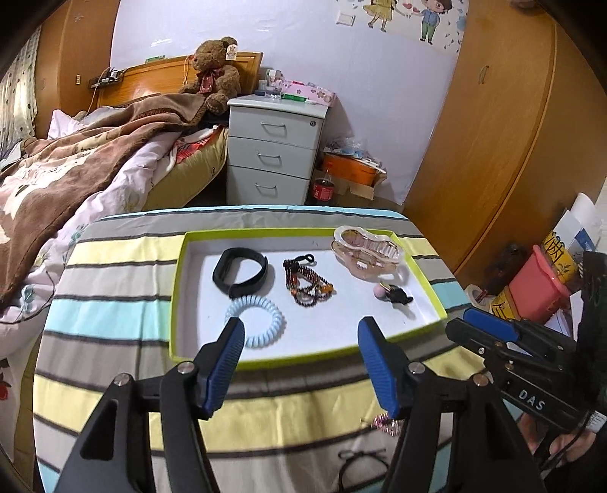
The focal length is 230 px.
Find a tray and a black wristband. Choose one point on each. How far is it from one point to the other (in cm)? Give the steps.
Tray: pixel (321, 331), depth ≈ 22.1 cm
Black wristband: pixel (245, 288), depth ≈ 22.2 cm
Difference across the image ≈ 8.5 cm
Depth difference = 22.2 - 22.1 = 0.1 cm
Total distance = √(difference across the image² + depth difference²) = √(8.5² + 0.1²) = 8.5 cm
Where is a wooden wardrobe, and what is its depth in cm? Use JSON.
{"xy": [481, 171], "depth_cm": 59.1}
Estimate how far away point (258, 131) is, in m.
0.839
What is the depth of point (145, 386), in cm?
6.5
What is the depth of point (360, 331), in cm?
11.6
